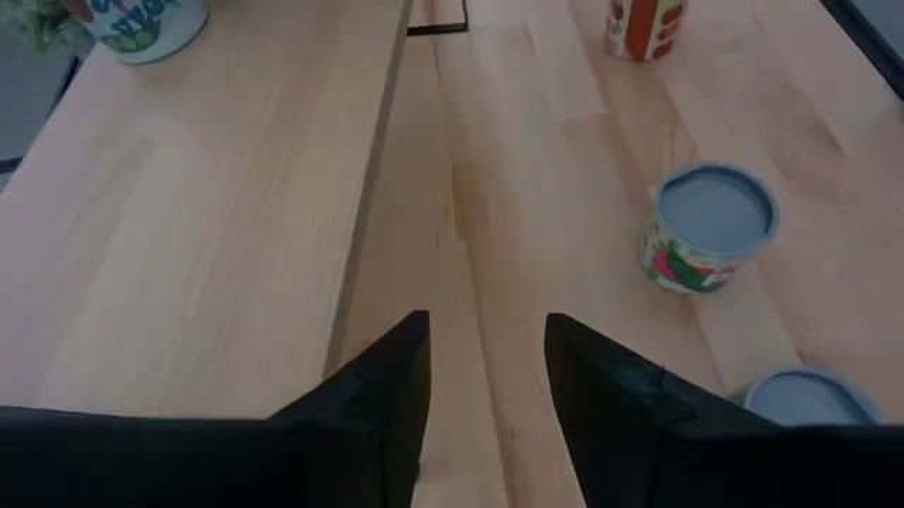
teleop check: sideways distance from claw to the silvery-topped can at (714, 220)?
right 13.9 cm
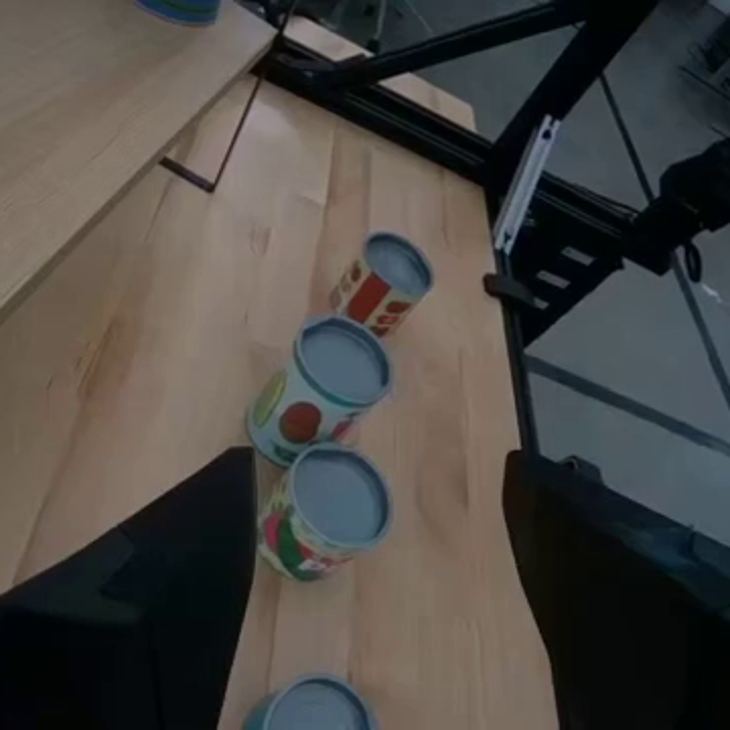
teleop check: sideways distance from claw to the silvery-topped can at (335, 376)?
left 0.9 cm
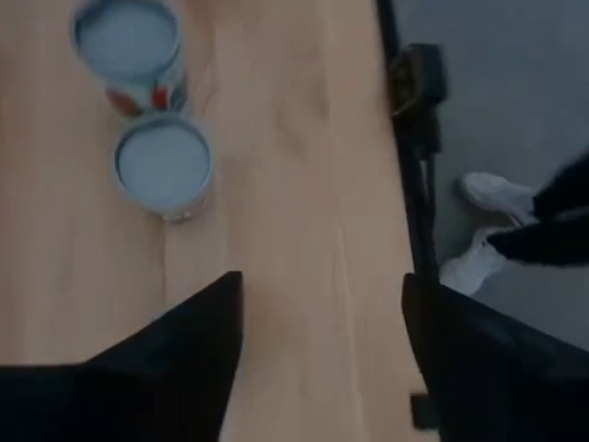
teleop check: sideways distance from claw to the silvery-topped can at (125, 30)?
left 11.5 cm
